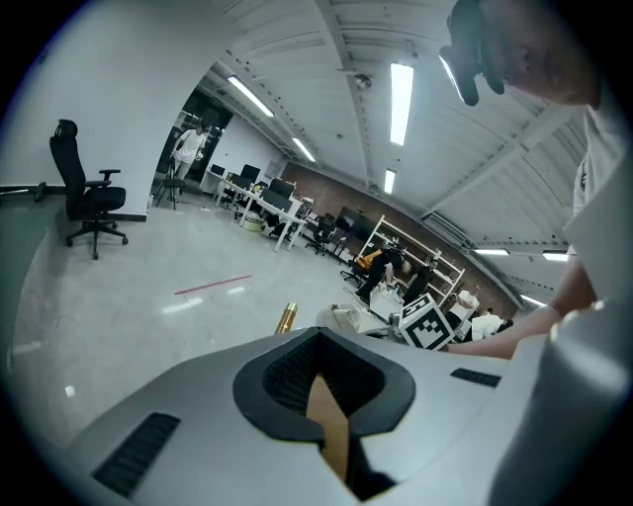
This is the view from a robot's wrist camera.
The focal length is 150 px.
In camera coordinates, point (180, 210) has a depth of 2.1 metres.
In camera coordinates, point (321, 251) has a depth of 4.6 metres.
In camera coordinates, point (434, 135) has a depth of 1.4 metres.
